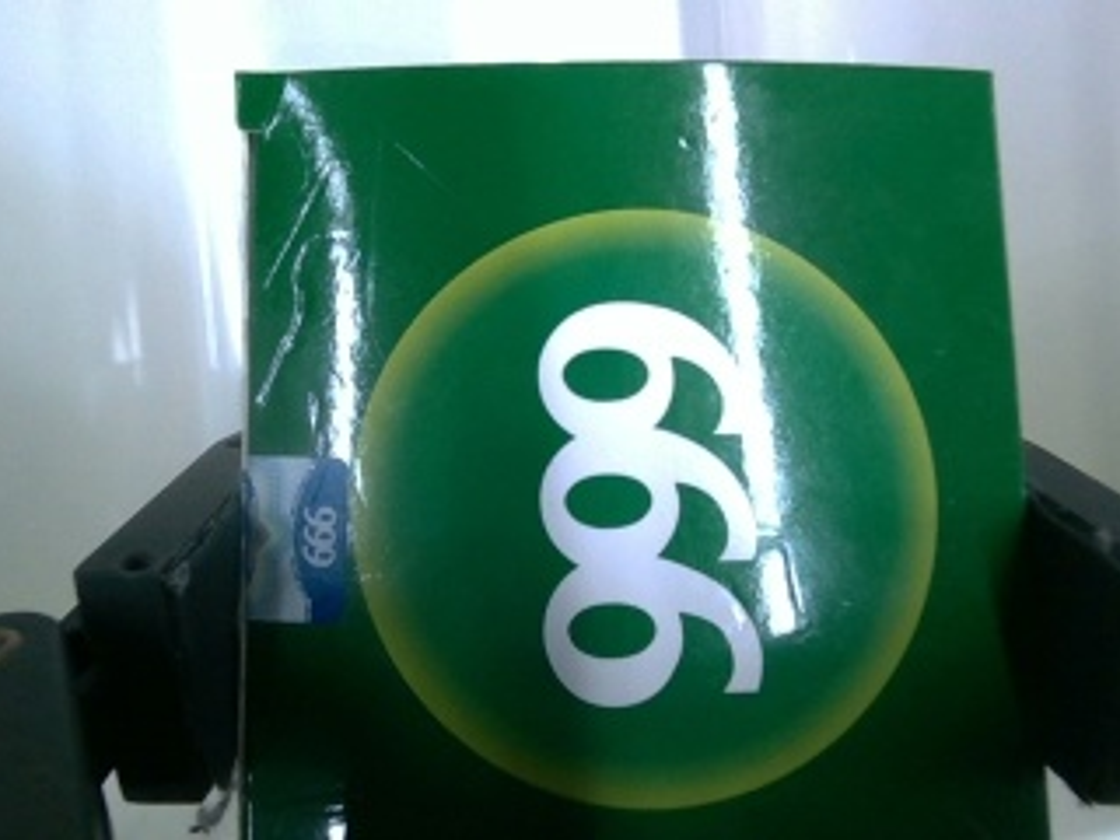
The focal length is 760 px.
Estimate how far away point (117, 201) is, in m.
0.196
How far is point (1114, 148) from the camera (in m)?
0.250
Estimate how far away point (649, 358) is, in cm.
7.7
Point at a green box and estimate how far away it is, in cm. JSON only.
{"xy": [631, 439], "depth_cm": 7.7}
